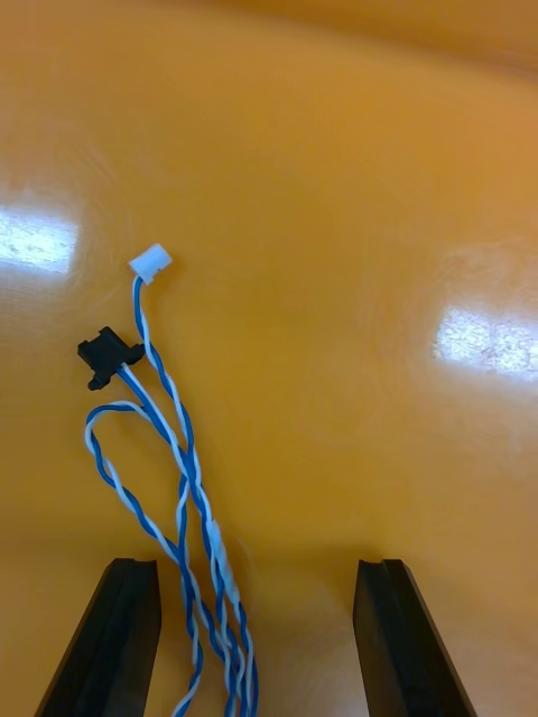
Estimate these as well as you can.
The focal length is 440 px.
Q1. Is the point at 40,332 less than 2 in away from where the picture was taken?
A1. No

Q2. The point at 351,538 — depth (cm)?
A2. Close to 10.6 cm.

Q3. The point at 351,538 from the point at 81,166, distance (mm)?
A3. Approximately 109 mm.

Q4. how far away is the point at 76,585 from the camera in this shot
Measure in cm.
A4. Close to 10.7 cm.

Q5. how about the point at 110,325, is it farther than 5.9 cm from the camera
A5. Yes

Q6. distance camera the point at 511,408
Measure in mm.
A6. It's about 105 mm away.

